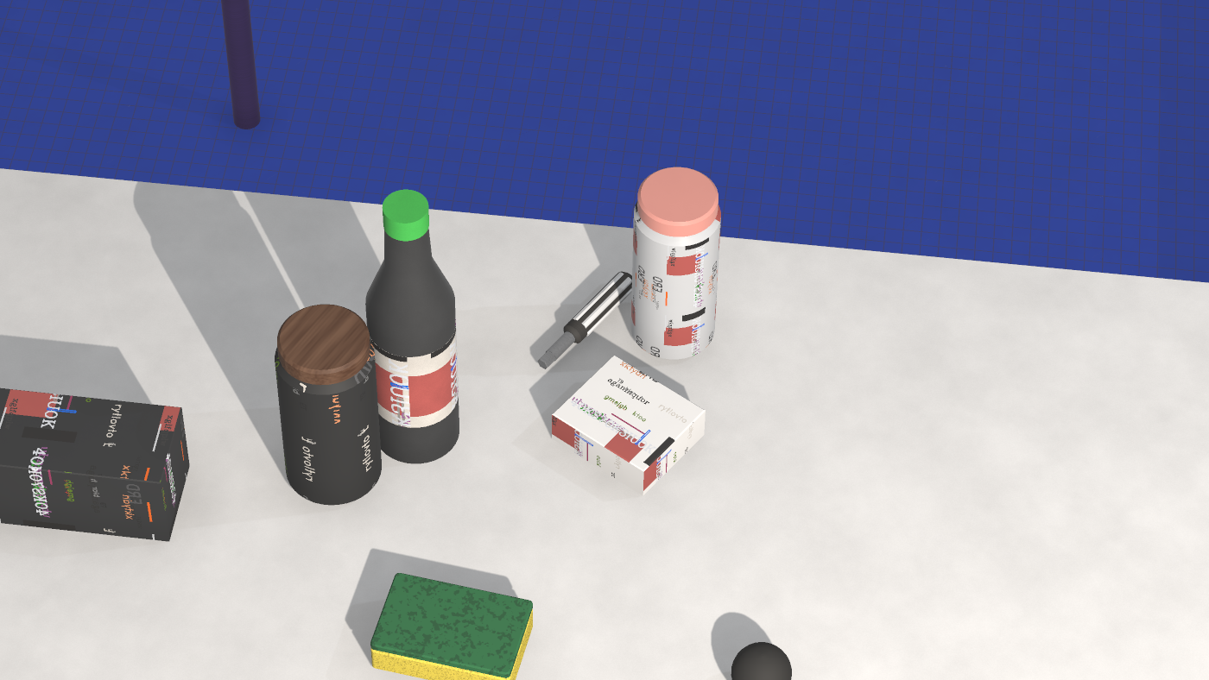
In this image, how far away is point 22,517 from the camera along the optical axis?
2.26 m

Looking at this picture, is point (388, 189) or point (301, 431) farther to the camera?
point (388, 189)

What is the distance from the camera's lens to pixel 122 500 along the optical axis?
223.0cm

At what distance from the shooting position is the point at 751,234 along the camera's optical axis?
11.077 ft

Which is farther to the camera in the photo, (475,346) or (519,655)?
(475,346)

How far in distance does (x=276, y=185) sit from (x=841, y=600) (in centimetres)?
132.2

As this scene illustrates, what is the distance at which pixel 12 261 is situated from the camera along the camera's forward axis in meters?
2.42

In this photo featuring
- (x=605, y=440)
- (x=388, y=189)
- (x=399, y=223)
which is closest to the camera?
(x=399, y=223)

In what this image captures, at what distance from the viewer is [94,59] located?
3529 millimetres

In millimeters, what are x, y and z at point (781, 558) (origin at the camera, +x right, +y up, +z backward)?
(121, -149, -2256)

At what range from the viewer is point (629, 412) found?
2.30 metres

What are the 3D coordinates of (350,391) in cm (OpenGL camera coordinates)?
(-16.8, -3.4, -219.0)

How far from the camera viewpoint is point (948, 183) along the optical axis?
11.239 feet

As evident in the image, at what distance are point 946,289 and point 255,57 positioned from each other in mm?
1306

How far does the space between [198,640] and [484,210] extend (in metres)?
1.24

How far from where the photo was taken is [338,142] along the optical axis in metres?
3.45

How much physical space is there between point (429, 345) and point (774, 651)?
1.008 ft
